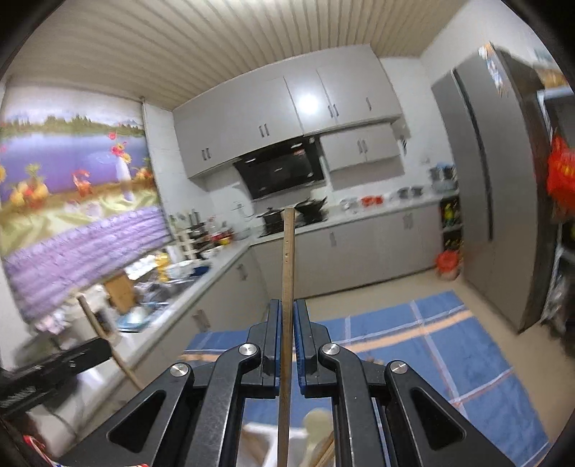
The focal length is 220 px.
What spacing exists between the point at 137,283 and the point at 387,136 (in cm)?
266.3

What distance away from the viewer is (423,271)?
6.617 feet

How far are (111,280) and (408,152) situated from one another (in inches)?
122.97

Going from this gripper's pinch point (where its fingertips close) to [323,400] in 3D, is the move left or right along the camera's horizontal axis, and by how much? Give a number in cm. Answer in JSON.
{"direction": "right", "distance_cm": 7.3}

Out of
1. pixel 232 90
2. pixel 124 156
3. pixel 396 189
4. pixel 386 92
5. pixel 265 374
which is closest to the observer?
pixel 265 374

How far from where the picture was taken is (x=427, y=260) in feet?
6.424

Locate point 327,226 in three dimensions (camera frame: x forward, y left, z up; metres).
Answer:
(2.040, -0.408, 0.204)

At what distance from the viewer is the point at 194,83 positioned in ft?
5.657

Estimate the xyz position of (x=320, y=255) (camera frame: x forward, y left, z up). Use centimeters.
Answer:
(213.7, -35.8, -6.8)

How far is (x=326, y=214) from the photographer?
2.381m

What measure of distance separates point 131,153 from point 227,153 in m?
1.027

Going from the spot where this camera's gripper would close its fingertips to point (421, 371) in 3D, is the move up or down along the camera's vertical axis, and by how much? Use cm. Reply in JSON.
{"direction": "down", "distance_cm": 19.6}

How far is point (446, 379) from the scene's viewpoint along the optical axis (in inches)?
10.38

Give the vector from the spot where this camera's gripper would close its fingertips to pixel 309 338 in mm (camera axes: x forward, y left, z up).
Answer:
(-41, -10, -2)

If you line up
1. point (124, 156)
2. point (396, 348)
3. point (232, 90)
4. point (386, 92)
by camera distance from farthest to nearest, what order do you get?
point (232, 90) > point (386, 92) > point (124, 156) > point (396, 348)

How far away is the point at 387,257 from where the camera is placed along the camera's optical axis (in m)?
2.032

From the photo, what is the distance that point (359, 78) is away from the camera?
66.21 inches

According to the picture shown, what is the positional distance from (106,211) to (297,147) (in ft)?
6.132

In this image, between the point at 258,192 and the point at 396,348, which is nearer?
the point at 396,348

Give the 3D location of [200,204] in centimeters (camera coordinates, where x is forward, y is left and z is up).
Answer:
(250.3, 101.1, 53.6)

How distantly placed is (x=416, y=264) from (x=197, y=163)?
2.619 metres

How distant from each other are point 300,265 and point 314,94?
1.771m

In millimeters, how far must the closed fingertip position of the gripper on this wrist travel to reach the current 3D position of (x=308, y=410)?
324

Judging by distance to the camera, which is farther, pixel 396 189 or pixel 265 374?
pixel 396 189

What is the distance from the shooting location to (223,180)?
262.7cm

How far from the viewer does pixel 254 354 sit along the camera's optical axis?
2.99 inches

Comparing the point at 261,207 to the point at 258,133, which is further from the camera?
the point at 261,207
